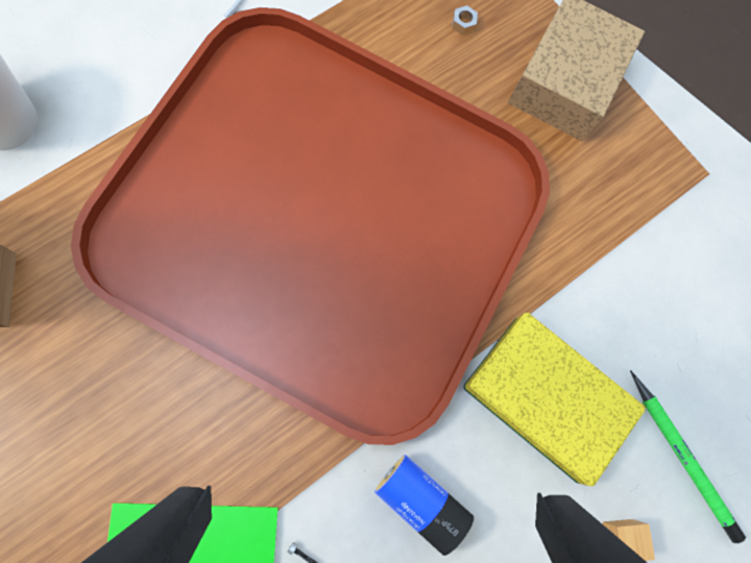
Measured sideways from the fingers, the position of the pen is 224 mm to the right.
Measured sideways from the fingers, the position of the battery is 30 mm to the right.
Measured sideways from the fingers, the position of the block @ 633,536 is 172 mm to the right.
